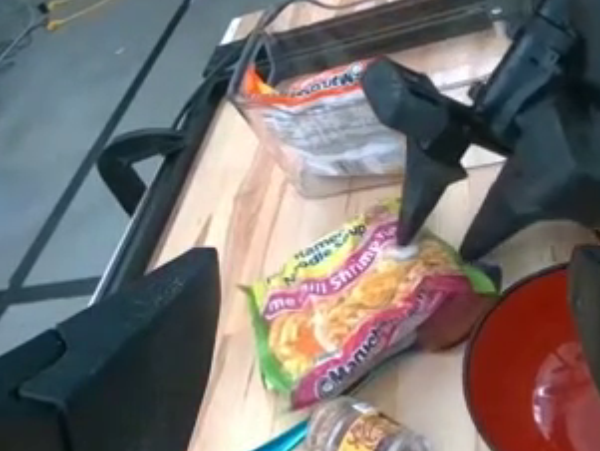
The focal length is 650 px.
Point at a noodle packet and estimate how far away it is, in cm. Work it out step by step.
Pixel: (353, 296)
Edges: (260, 361), (442, 242)
Size in pixels = √((442 − 260)² + (361 − 242)²) = 217 px
Physical size ≈ 13.1 cm
Distance from the camera = focal length × physical size ÷ size in pixels = 650 × 13.1 ÷ 217 = 39.2 cm
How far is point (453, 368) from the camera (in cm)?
37.2
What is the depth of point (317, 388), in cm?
35.6
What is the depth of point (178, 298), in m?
0.084
